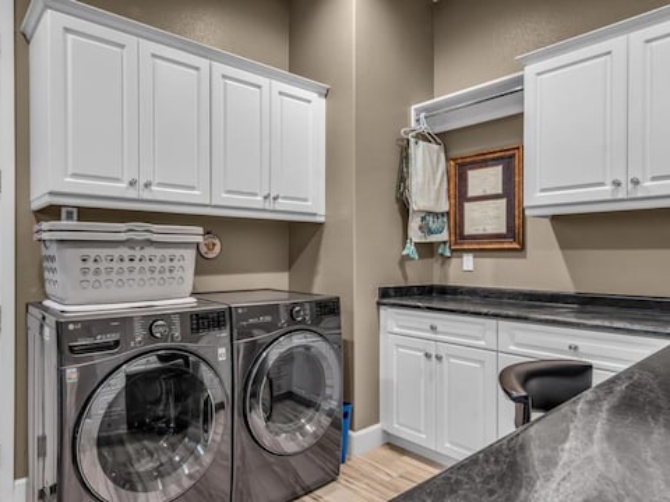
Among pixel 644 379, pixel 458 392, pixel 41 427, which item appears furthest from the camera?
pixel 458 392

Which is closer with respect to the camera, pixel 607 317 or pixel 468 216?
pixel 607 317

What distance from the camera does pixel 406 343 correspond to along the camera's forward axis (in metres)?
2.77

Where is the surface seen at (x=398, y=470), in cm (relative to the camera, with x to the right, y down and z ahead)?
(36, 127, 259)

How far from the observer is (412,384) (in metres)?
2.73

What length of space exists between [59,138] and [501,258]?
2.67 m

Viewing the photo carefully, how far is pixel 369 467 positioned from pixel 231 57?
249 cm

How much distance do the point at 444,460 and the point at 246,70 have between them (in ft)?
8.43

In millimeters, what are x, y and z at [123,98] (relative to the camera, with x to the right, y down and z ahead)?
(-1010, -730, 2006)

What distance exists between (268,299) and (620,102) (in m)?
1.98

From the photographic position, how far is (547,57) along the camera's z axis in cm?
250

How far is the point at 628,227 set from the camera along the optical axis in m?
2.55

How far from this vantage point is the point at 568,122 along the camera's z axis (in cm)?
243

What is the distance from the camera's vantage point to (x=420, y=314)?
2.69m

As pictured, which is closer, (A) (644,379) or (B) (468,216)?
(A) (644,379)

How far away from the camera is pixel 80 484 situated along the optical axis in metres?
1.53

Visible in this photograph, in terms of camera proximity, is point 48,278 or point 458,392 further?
point 458,392

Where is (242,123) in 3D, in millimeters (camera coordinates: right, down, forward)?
(-541, -738, 2497)

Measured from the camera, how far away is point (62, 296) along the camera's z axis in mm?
1757

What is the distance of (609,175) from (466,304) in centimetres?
98

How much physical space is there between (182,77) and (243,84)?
0.39m

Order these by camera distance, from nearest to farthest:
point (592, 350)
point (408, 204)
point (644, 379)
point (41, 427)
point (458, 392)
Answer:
point (644, 379) < point (41, 427) < point (592, 350) < point (458, 392) < point (408, 204)

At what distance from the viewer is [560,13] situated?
279 centimetres
